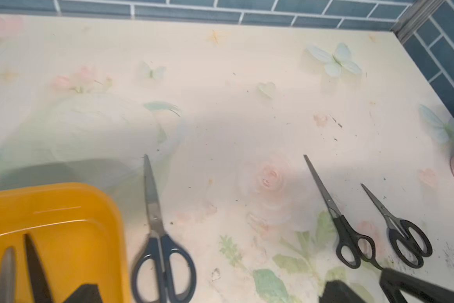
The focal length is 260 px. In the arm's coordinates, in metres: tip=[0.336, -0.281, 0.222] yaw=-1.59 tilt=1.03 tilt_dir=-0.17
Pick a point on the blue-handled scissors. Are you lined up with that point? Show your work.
Blue-handled scissors: pixel (160, 246)
Spot straight below the gripper: (161, 298)
Error right in the image ≈ -0.005 m
Error up in the image ≈ 0.047 m
Image right, in the arm's axes = (cos(yaw), sin(yaw)) = (cos(-1.59), sin(-1.59)) = (-0.019, -1.000)
Image up, in the arm's axes = (-sin(yaw), cos(yaw)) = (1.000, -0.019)
Move = error right × image right + error up × image up = -0.005 × (-0.019, -1.000) + 0.047 × (1.000, -0.019) = (0.047, 0.004) m
Target = tip + move = (0.336, -0.281) + (0.047, 0.004) = (0.383, -0.277) m
Distance to move = √(0.047² + 0.004²) = 0.047 m
Lined up (within 0.02 m)? 0.047 ≥ 0.02, so no
